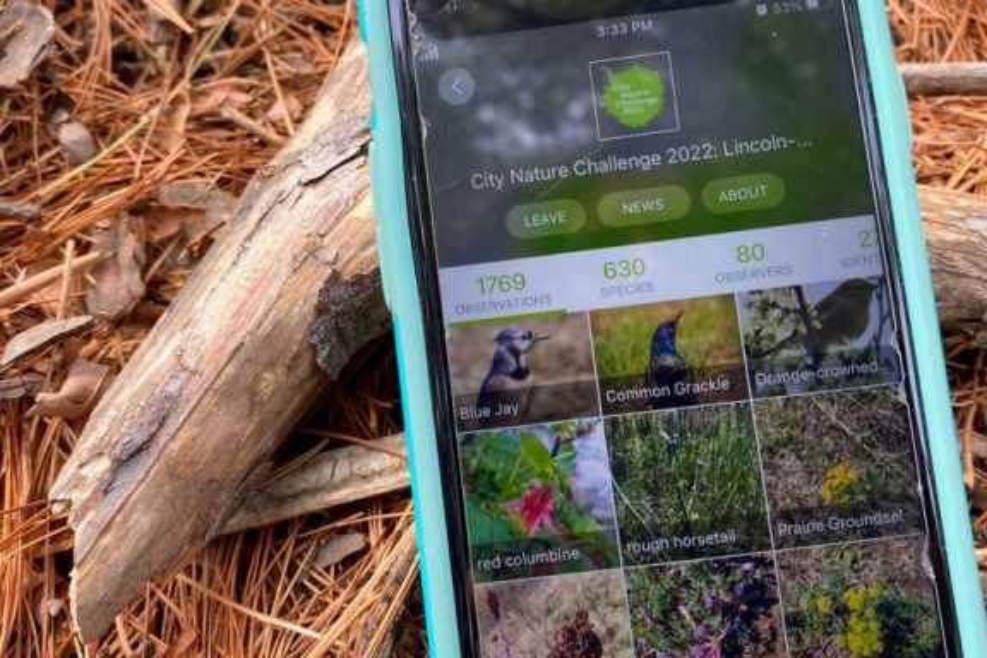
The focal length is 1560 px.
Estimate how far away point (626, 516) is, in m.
0.197
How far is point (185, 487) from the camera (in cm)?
20.9
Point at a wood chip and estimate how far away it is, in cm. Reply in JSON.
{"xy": [115, 271], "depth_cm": 24.1}
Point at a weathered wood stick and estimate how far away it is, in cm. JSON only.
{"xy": [227, 362], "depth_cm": 21.2}
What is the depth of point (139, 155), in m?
0.255
